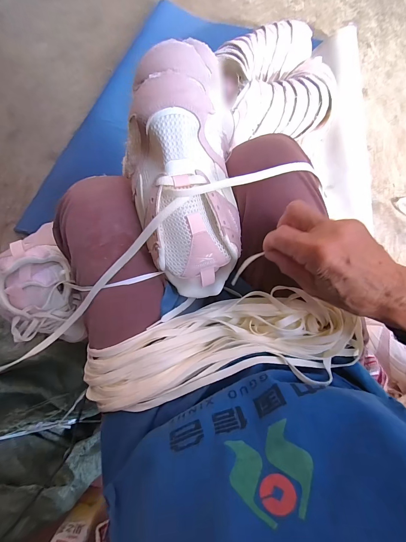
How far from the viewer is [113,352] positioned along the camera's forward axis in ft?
0.975

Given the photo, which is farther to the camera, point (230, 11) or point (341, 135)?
point (230, 11)

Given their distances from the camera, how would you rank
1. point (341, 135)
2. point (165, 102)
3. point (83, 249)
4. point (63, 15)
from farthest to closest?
point (63, 15), point (341, 135), point (83, 249), point (165, 102)

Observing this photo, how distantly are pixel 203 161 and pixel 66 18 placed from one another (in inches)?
41.14

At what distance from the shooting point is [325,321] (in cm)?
28.8

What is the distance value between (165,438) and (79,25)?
1.240 m

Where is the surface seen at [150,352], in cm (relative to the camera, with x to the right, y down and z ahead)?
(-5.8, 9.0, 29.1)

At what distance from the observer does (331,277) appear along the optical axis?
0.699 ft

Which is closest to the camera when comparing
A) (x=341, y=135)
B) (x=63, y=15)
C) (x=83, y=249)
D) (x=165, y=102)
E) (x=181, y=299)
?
(x=165, y=102)

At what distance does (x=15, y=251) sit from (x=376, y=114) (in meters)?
1.080

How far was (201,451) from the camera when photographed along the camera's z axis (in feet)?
0.728

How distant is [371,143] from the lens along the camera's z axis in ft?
2.750

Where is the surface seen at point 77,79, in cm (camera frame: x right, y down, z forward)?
(-40.4, -61.4, 84.5)

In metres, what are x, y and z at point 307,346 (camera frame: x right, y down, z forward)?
(0.114, 0.083, 0.290)

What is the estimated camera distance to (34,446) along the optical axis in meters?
0.564

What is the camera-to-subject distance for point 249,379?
264 mm

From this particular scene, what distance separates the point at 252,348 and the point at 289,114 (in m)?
0.604

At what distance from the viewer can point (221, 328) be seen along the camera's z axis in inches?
12.49

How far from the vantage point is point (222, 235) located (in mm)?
266

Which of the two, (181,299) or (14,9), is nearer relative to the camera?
(181,299)

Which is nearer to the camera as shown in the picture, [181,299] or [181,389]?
[181,389]

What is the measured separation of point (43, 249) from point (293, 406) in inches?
14.82

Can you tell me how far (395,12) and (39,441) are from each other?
1.687 metres
